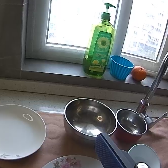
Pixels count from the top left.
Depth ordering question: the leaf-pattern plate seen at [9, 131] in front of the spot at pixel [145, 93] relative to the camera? Yep.
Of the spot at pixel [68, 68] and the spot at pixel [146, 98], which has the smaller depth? The spot at pixel [146, 98].
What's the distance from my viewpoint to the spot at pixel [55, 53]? Approximately 64.0 centimetres.
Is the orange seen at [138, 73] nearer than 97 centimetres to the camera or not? Yep.
